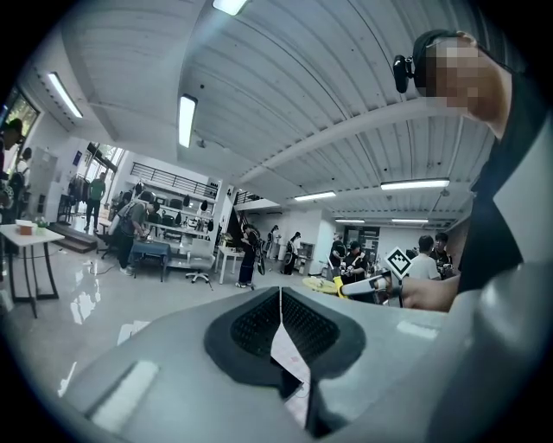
Estimate depth: the point at <233, 120>. Tell me briefly.
5.5 ft, roughly.

What's the z-distance of the point at <316, 226> from the camera? Tell me briefly.
The camera is 15.8 ft from the point at <316, 226>.

Which one is less deep in the scene, the point at <215, 217> or the point at <186, 293>? Tell me briefly.
Going with the point at <186, 293>.

Is the point at <396, 170> less than 2.6 ft from the camera? Yes or no?
No.

Which is closer to where the photo was taken from, the point at <190, 138> or the point at <203, 241>? Tell me briefly.
Looks like the point at <190, 138>.

Now find how far the point at <396, 170> is from the point at <316, 226>. Tell me briefly.
10.5 ft

How far is it from the point at <215, 217> over to the point at <186, 293>? Tell me briefly.
Around 6.9 ft.

